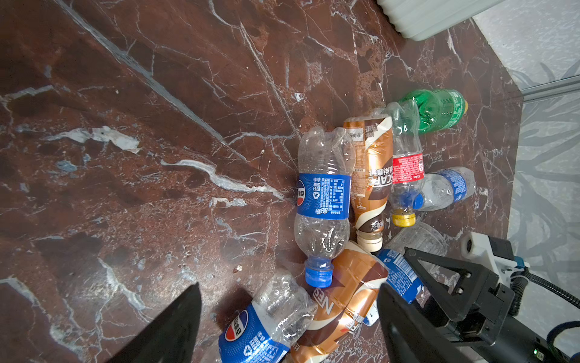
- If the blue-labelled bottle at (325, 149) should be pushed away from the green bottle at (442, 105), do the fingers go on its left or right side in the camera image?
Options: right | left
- right
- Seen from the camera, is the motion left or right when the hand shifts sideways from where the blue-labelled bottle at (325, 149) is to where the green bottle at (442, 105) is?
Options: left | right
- right
